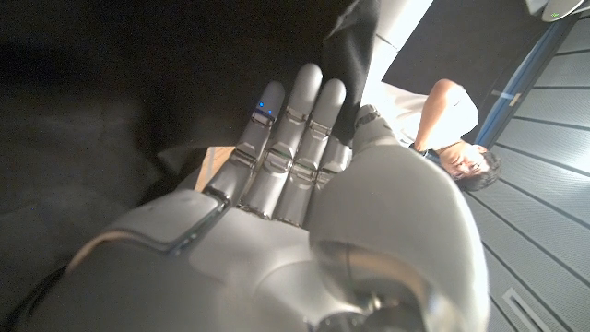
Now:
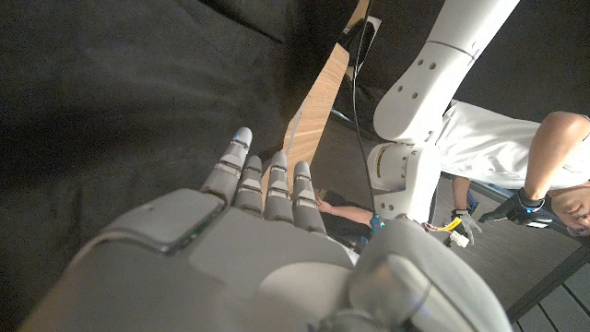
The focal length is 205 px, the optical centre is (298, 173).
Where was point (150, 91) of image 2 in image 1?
out of view
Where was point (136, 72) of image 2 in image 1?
out of view
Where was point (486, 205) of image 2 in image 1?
hidden
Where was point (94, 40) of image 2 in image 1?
out of view
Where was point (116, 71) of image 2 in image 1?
out of view
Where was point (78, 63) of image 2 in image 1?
out of view
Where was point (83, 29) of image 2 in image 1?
out of view
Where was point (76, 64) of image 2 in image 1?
out of view
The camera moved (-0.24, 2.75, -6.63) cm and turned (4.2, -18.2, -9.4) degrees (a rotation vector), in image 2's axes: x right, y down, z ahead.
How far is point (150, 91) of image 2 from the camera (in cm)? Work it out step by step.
Match in image 1: out of view, so can't triangulate
Depth by eye ≈ 19.9 cm
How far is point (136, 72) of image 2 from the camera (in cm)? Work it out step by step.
Match in image 1: out of view, so can't triangulate
Depth by eye ≈ 18.2 cm
